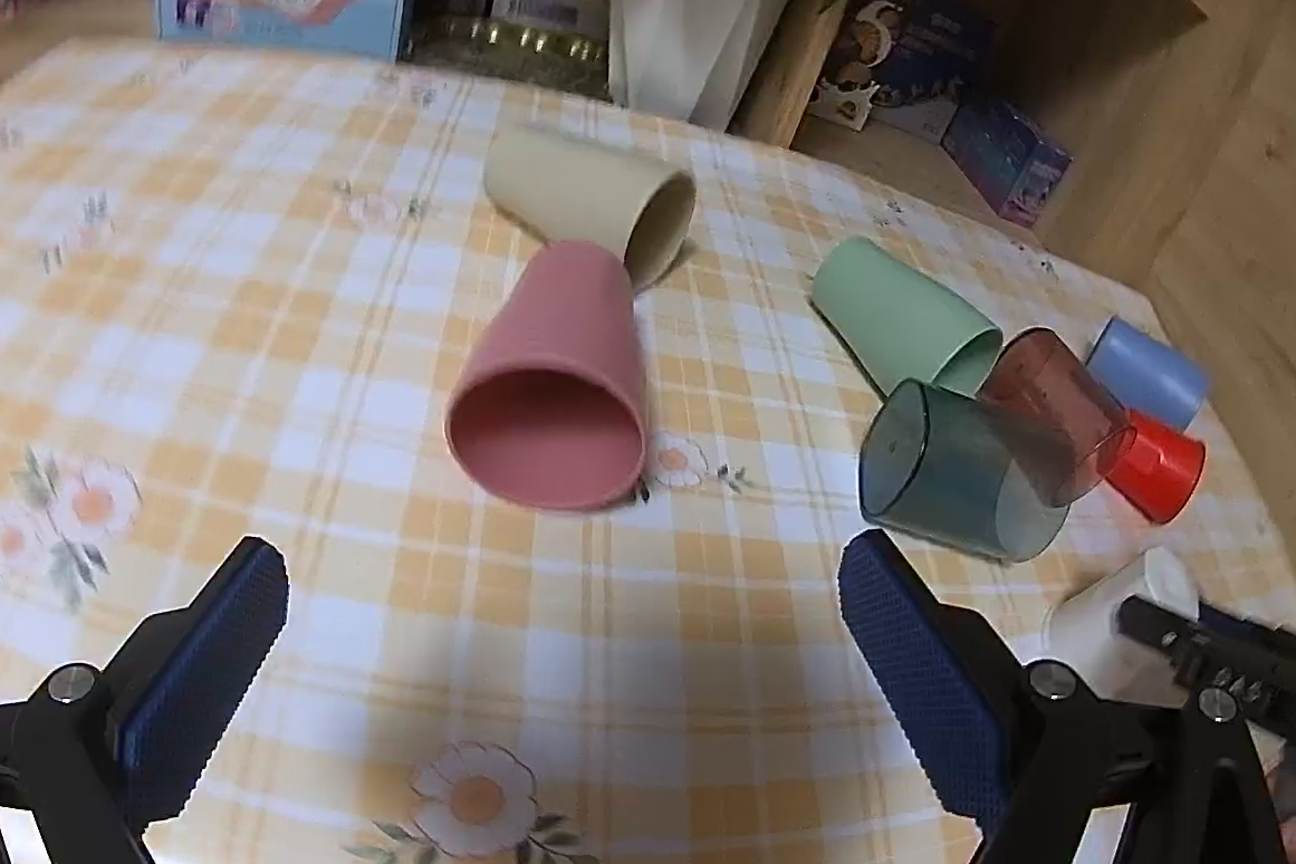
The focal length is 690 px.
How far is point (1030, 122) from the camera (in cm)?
68.1
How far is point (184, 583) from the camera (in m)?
0.20
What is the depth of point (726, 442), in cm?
30.7
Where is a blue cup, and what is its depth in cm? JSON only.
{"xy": [1136, 367], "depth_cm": 39.5}
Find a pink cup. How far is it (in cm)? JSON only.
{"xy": [548, 402], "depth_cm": 27.8}
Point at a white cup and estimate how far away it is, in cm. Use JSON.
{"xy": [1094, 644], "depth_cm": 22.1}
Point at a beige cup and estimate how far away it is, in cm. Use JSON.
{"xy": [622, 201], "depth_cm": 32.7}
